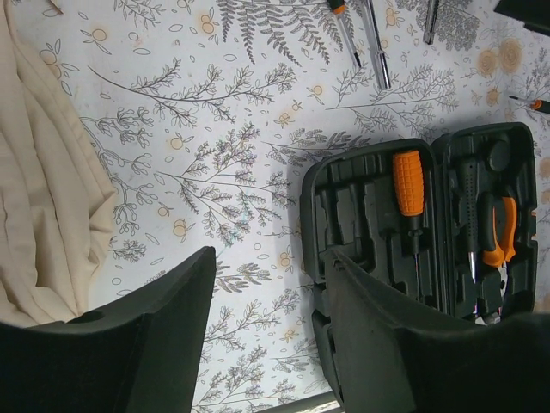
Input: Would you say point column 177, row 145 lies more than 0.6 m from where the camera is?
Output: Nope.
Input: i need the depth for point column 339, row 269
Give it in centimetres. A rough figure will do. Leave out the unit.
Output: 12
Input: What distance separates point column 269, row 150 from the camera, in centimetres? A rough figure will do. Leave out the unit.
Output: 29
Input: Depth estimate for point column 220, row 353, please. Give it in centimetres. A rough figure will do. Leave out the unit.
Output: 30
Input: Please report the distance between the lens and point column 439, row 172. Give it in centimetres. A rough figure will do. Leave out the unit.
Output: 33
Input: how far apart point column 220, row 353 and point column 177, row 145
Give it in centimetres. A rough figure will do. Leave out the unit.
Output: 18
